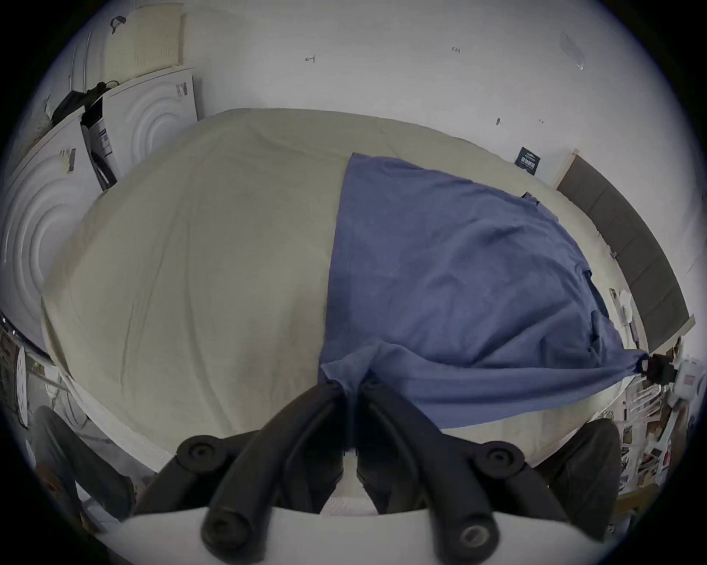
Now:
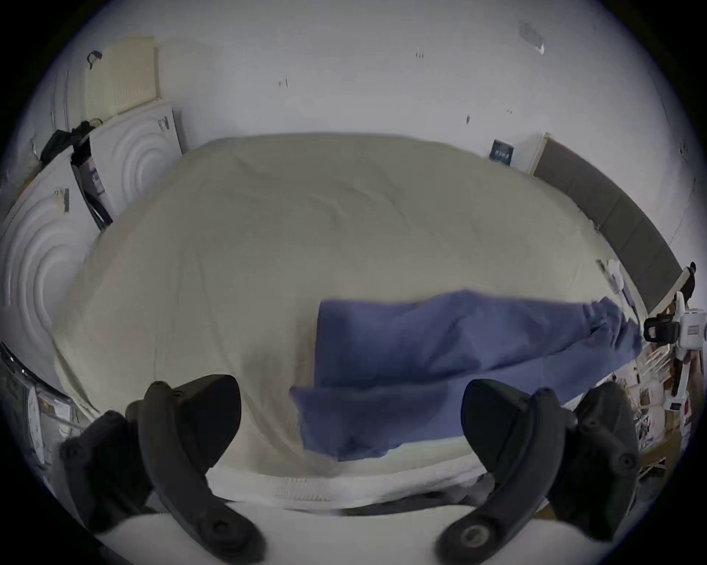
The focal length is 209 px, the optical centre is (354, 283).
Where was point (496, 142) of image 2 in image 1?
[523, 150]
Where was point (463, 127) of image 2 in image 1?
[492, 128]
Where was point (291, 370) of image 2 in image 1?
[272, 372]
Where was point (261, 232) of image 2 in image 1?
[263, 205]
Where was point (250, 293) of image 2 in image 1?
[239, 274]
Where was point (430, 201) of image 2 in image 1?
[454, 196]
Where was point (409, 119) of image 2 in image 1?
[437, 111]
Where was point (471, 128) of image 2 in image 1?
[499, 131]
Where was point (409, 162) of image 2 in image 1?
[434, 153]
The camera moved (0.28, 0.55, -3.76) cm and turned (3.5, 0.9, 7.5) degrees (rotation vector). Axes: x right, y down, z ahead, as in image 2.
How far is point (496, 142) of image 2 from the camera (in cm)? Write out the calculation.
Same point in image 1: (523, 150)
Lens distortion: too large to triangulate
Depth by eye: about 88.1 cm
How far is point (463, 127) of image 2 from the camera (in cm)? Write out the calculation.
Same point in image 1: (492, 128)
Lens distortion: too large to triangulate
Depth by eye: about 84.2 cm
